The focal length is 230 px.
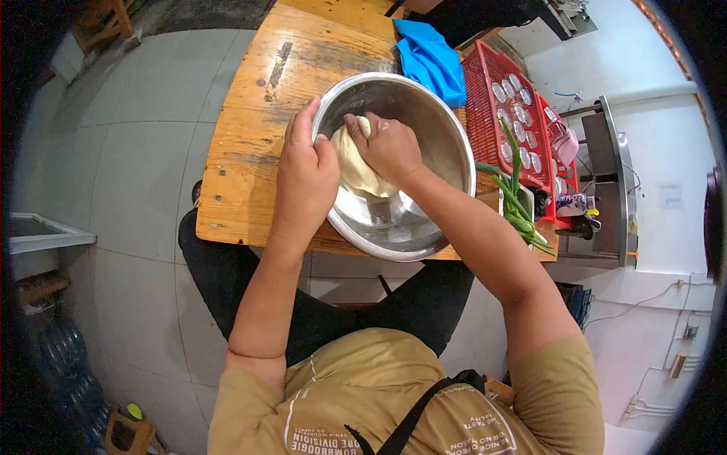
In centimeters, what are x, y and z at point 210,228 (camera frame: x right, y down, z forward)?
(-22.9, 0.3, 28.0)

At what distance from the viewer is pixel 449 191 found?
30.1 cm

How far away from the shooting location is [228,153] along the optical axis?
0.294 m

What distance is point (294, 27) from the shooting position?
1.081ft

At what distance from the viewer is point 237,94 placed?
0.294 meters

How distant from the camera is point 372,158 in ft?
1.082

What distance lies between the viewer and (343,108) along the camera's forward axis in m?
0.328

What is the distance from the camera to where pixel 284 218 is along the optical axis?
0.684 ft

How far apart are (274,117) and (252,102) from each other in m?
0.050

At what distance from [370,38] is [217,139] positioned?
39.2 centimetres

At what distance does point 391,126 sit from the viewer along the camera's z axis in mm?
315

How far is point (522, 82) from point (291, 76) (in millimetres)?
666

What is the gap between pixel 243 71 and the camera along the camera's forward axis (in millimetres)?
295

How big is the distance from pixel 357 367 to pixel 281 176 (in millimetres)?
280

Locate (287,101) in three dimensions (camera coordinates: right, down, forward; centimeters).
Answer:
(-13.3, -20.6, 33.0)

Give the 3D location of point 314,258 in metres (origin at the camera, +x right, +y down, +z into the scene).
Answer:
(-0.219, 0.128, 0.930)
